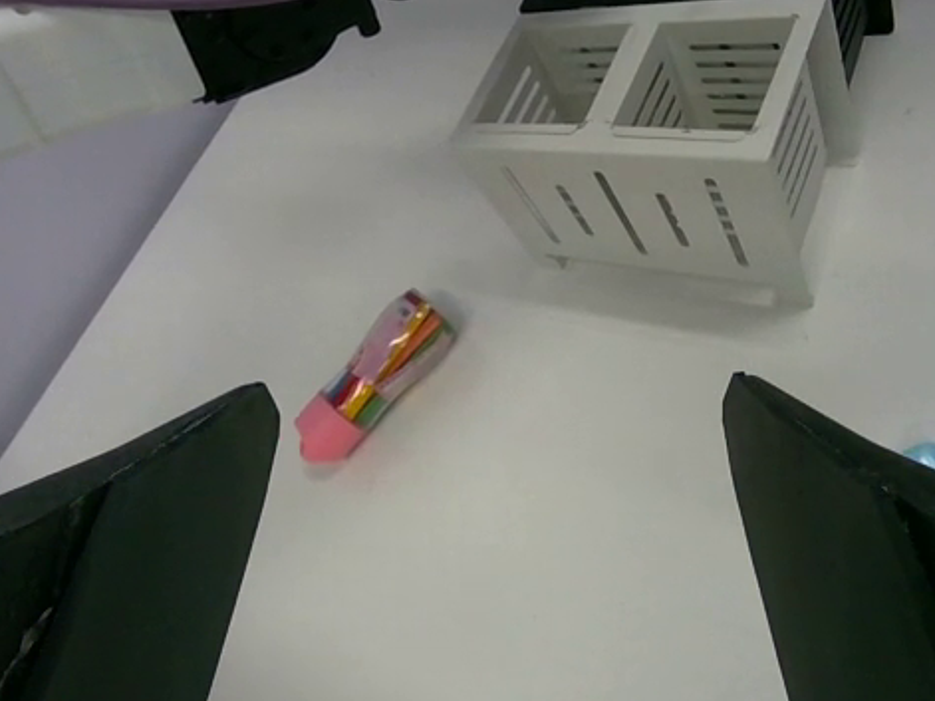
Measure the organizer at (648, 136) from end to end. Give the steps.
True size ≈ 23.2 cm
Endpoints: (479, 92), (857, 156)
Size in pixels = √((857 - 479)² + (156 - 92)²) = 383 px
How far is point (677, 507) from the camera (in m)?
0.417
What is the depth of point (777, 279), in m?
0.427
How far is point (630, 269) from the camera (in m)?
0.511
